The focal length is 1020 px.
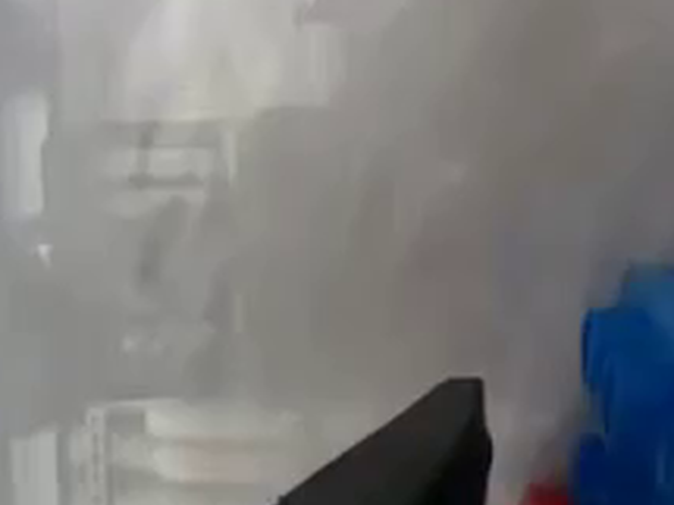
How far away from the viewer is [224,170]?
0.120 metres

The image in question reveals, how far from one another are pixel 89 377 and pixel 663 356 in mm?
69

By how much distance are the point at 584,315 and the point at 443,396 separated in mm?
28

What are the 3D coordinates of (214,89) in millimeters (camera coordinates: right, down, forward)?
(-13, -18, 118)

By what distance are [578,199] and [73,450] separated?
0.068 meters

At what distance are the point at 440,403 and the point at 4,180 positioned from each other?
5.7 centimetres

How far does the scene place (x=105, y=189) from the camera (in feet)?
0.400

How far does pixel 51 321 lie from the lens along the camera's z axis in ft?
0.415

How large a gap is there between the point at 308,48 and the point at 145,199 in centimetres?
2.5

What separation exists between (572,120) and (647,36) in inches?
0.51

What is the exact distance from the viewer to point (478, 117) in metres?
0.117

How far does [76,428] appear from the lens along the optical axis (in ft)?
0.425

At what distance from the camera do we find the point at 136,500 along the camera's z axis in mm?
131

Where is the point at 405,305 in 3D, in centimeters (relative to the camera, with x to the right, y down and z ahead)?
(0.9, 0.6, 12.3)

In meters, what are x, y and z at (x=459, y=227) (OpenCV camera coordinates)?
(0.015, -0.003, 0.120)

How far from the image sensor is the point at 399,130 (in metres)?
0.118

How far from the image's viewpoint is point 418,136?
11.8 centimetres

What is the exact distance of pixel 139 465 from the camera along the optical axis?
0.427ft
